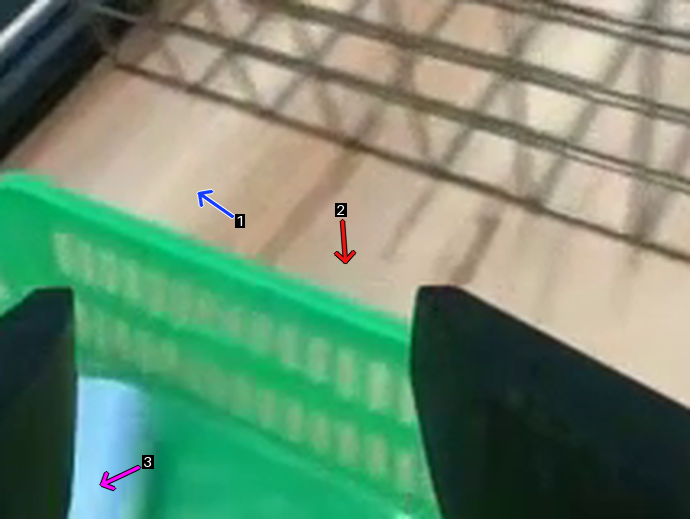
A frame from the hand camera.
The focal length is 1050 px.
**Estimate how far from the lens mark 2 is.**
About 29.3 cm.

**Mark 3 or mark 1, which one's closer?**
Mark 3.

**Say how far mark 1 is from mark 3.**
About 11.3 cm.

